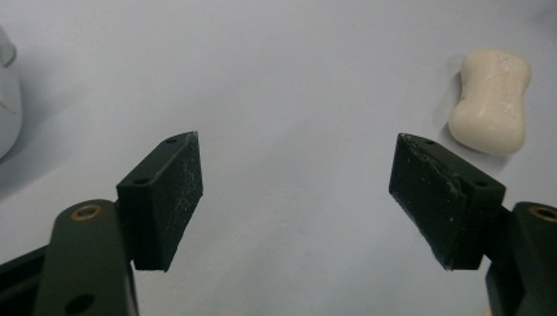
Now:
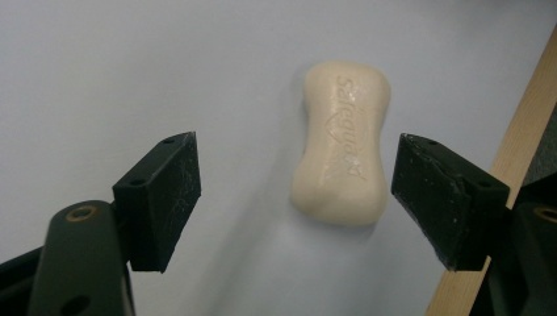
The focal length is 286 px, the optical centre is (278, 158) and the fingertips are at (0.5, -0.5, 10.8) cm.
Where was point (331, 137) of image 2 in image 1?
[490, 88]
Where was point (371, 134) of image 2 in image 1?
[519, 93]
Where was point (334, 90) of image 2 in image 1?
[494, 63]
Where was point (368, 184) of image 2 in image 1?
[516, 121]
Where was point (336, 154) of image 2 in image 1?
[494, 99]
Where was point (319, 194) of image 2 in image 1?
[476, 124]
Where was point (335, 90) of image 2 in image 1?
[495, 63]
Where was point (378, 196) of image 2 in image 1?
[522, 132]
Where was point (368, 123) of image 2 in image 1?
[518, 86]
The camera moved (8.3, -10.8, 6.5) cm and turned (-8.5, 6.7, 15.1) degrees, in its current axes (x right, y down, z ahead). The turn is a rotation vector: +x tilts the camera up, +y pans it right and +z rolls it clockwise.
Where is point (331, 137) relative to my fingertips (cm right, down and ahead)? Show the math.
Same point in image 1: (490, 88)
Lens distortion: small
Without the rotation = (490, 88) rotated by (8.5, -6.7, -15.1) degrees = (423, -1)
Parallax in y = -1 - 137 = -138 px
Pixels from centre = -1 - 158 = -159 px
Depth = (focal length * move down - pixels from centre * move ahead) / parallax = (286 * (-10.8) - (-159) * 6.5) / (-138) = (-3088.8 - (-1033.5)) / (-138) = -2055.3 / (-138) = 14.9 cm
Right of the camera = (x - centre x) * depth / focal length = (331 - 278) * 14.9 / 286 = 2.8 cm
Down from the camera = (y - centre y) * depth / focal length = (137 - 158) * 14.9 / 286 = -1.1 cm
From the fingertips = (right, down, depth) - fingertips = (2.8, -1.1, 14.9) - (0.5, -0.5, 10.8) = (2.3, -0.6, 4.1) cm
Would the fingertips close on that exact spot? no
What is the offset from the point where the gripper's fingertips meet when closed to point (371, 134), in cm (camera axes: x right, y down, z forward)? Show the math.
Same point in image 1: (519, 93)
Lens distortion: small
Without the rotation = (519, 93) rotated by (8.5, -6.7, -15.1) degrees = (450, -2)
Parallax in y = -2 - 134 = -136 px
Pixels from centre = -2 - 158 = -160 px
Depth = (focal length * move down - pixels from centre * move ahead) / parallax = (286 * (-10.8) - (-160) * 6.5) / (-136) = (-3088.8 - (-1040)) / (-136) = -2048.8 / (-136) = 15.1 cm
Right of the camera = (x - centre x) * depth / focal length = (371 - 278) * 15.1 / 286 = 4.9 cm
Down from the camera = (y - centre y) * depth / focal length = (134 - 158) * 15.1 / 286 = -1.3 cm
From the fingertips = (right, down, depth) - fingertips = (4.9, -1.3, 15.1) - (0.5, -0.5, 10.8) = (4.4, -0.8, 4.3) cm
Would the fingertips close on that exact spot? no
